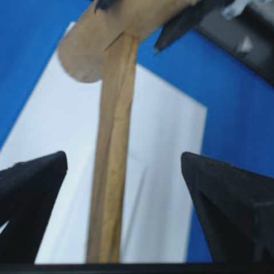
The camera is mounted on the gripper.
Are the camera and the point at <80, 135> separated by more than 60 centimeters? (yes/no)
No.
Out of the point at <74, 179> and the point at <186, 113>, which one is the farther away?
point at <186, 113>
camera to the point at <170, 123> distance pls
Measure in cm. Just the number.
47.5
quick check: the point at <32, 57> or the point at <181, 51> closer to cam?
point at <32, 57>
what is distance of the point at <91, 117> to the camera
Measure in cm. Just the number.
41.2
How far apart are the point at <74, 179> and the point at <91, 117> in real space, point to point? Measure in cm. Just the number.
7.8
